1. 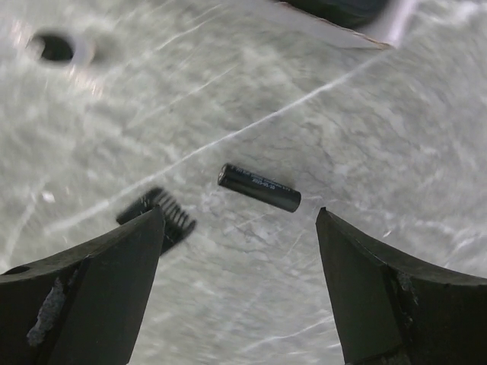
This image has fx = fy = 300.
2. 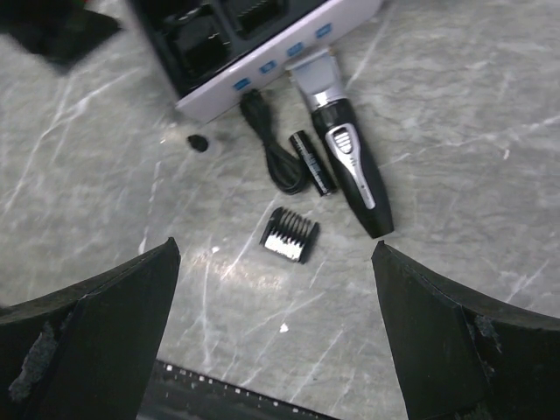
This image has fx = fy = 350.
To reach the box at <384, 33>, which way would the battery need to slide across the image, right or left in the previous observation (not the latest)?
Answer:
Right.
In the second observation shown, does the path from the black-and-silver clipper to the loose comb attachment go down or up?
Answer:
Down.
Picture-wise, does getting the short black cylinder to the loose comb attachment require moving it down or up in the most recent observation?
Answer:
Down.
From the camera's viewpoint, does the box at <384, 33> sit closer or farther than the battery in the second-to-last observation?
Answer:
Closer.
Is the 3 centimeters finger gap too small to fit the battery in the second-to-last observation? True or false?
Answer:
False.
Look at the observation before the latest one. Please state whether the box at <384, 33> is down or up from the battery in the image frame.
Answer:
Up.
